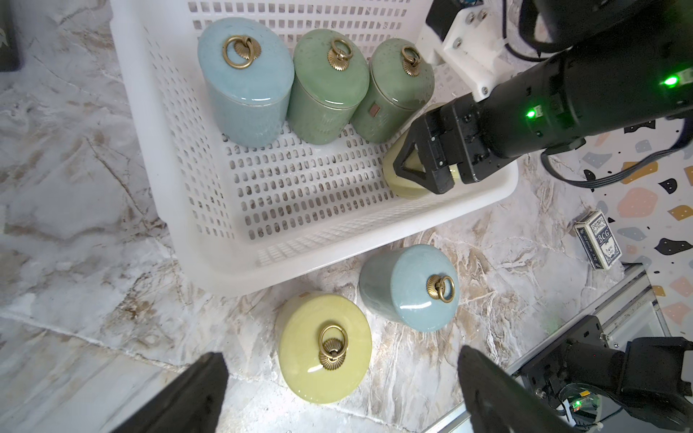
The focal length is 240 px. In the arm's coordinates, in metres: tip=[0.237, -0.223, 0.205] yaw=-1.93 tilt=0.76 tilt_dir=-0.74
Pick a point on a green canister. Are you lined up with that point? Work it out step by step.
Green canister: at (397, 93)
Where the gripper would land, going straight down: (298, 322)
Gap right in the image ≈ 0.094 m
Gap up in the image ≈ 0.210 m
Image right, in the arm's axes = (cos(yaw), sin(yaw)) = (cos(-1.93), sin(-1.93)) = (-0.352, -0.936)
Image up, in the arm's axes = (-sin(yaw), cos(yaw)) = (0.936, -0.352)
Move = gap right × image right + gap up × image up = 0.094 × (-0.352, -0.936) + 0.210 × (0.936, -0.352) = (0.163, -0.162) m
Target = tip + move = (0.237, -0.223) + (0.163, -0.162) = (0.400, -0.385) m
Length of the move = √(0.163² + (-0.162)²) = 0.230 m
Lined up (within 0.02 m)? 0.230 ≥ 0.02, so no
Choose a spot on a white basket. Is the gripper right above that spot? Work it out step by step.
White basket: at (165, 157)
Where the gripper would land, going straight down: (298, 322)
Gap right in the image ≈ -0.098 m
Gap up in the image ≈ 0.108 m
Image right, in the arm's axes = (cos(yaw), sin(yaw)) = (cos(-1.93), sin(-1.93)) = (-0.352, -0.936)
Image up, in the arm's axes = (-sin(yaw), cos(yaw)) = (0.936, -0.352)
Move = gap right × image right + gap up × image up = -0.098 × (-0.352, -0.936) + 0.108 × (0.936, -0.352) = (0.136, 0.054) m
Target = tip + move = (0.237, -0.223) + (0.136, 0.054) = (0.373, -0.169) m
Length of the move = √(0.136² + 0.054²) = 0.146 m
Lined up (within 0.02 m)? 0.146 ≥ 0.02, so no
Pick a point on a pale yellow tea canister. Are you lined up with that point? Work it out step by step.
Pale yellow tea canister: at (406, 189)
Where the gripper would land, going straight down: (298, 322)
Gap right in the image ≈ 0.138 m
Gap up in the image ≈ 0.135 m
Image right, in the arm's axes = (cos(yaw), sin(yaw)) = (cos(-1.93), sin(-1.93)) = (-0.352, -0.936)
Image up, in the arm's axes = (-sin(yaw), cos(yaw)) = (0.936, -0.352)
Move = gap right × image right + gap up × image up = 0.138 × (-0.352, -0.936) + 0.135 × (0.936, -0.352) = (0.078, -0.177) m
Target = tip + move = (0.237, -0.223) + (0.078, -0.177) = (0.315, -0.400) m
Length of the move = √(0.078² + (-0.177)²) = 0.193 m
Lined up (within 0.02 m)? 0.193 ≥ 0.02, so no
